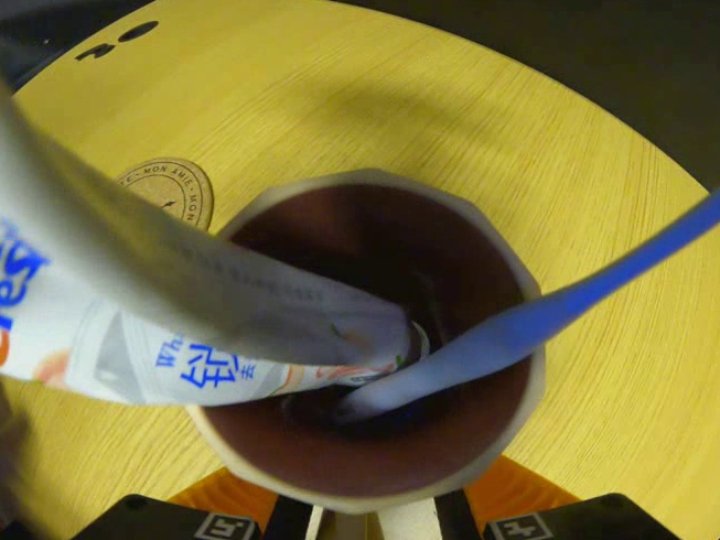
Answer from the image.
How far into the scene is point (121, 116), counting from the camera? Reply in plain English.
The distance from the camera to point (121, 116) is 20.5 centimetres.
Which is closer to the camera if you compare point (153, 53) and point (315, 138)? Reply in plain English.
Comparing point (153, 53) with point (315, 138), the nearer to the camera is point (315, 138).
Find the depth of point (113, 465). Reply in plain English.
The camera sees point (113, 465) at a depth of 11.9 centimetres.
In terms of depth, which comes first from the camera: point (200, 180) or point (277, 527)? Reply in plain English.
Between point (200, 180) and point (277, 527), the one closer to the camera is point (277, 527).
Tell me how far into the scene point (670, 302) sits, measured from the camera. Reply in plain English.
In camera coordinates, point (670, 302) has a depth of 15.2 centimetres.
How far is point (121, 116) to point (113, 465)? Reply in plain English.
The distance of point (121, 116) from point (113, 465) is about 27.0 centimetres.
